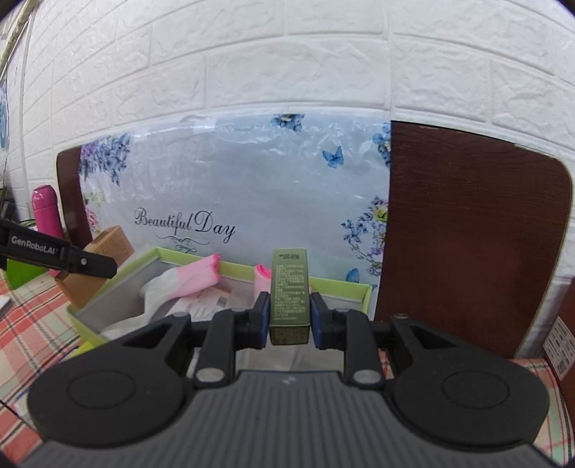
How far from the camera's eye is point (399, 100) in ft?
0.697

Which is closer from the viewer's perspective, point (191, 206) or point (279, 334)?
point (279, 334)

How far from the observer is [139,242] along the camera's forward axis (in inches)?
14.16

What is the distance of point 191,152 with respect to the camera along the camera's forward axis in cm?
27.5

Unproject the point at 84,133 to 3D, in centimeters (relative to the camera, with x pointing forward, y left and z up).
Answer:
(36.8, 38.3, 18.7)

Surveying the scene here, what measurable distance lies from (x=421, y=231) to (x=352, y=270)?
0.078 metres

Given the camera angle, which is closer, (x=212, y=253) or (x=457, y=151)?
(x=457, y=151)

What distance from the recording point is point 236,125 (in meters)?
0.250

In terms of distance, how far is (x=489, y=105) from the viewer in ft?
0.589

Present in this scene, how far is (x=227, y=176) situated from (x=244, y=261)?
96 millimetres

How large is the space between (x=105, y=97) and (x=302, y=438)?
492 mm

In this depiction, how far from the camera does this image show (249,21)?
0.224 m

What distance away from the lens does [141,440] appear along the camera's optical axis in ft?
0.104

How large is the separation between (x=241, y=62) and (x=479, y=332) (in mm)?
402

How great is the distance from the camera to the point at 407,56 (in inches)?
7.58

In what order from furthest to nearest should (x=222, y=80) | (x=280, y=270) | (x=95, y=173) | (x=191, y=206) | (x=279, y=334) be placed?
(x=95, y=173) → (x=191, y=206) → (x=222, y=80) → (x=280, y=270) → (x=279, y=334)

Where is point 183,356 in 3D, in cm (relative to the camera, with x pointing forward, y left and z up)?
(7.2, 3.3, -3.9)

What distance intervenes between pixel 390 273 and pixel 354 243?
0.049 metres

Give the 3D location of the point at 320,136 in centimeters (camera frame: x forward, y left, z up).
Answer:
(22.7, -2.9, 8.6)

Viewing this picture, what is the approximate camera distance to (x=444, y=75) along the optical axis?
0.612 ft

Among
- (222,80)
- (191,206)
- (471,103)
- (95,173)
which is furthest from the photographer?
(95,173)

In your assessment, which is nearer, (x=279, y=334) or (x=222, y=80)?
(x=279, y=334)

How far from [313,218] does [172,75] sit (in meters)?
0.255
